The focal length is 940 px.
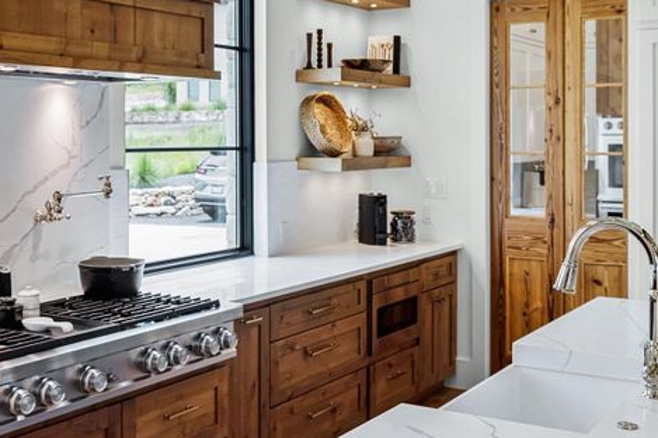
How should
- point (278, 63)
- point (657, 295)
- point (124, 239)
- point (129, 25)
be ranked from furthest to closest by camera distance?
point (278, 63) → point (124, 239) → point (129, 25) → point (657, 295)

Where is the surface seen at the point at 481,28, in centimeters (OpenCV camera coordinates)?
(84, -104, 514)

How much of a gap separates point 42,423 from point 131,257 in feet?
4.01

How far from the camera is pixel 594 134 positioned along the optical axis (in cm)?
501

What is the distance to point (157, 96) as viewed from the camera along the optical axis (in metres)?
4.02

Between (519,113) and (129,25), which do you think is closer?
(129,25)

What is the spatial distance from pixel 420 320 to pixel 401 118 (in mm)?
1213

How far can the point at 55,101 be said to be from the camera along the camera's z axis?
11.2ft

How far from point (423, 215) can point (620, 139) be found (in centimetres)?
116

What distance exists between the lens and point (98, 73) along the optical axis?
3084 millimetres

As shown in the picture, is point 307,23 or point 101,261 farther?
point 307,23

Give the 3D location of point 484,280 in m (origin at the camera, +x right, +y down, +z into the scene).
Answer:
(0.85, 0.33, 5.27)

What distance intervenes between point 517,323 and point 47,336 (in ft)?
10.4

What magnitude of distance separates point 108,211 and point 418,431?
6.90ft

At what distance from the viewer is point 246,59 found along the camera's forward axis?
4559 millimetres

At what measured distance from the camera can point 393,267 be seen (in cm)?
460

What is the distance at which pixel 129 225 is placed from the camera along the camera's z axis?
3887 mm

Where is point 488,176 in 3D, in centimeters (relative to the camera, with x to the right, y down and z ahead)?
(88, -24, 524)

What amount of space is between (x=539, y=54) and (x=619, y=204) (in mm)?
911

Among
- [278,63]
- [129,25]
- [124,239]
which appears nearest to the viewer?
[129,25]

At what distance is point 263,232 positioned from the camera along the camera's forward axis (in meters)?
4.62

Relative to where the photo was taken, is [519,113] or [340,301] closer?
[340,301]

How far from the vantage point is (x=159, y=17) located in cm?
317
